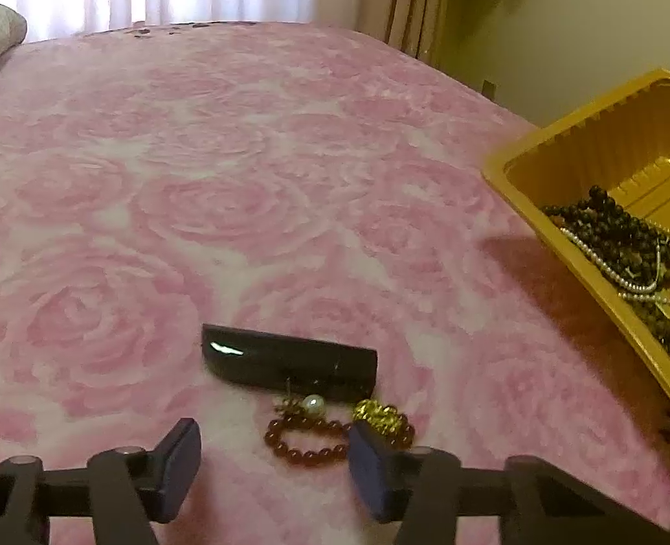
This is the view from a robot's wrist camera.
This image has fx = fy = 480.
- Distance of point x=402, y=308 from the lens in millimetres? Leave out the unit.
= 254
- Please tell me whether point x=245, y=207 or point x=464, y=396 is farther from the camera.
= point x=245, y=207
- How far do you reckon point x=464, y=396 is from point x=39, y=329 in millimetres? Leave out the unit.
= 202
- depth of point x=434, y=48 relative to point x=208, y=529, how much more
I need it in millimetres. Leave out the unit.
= 1729
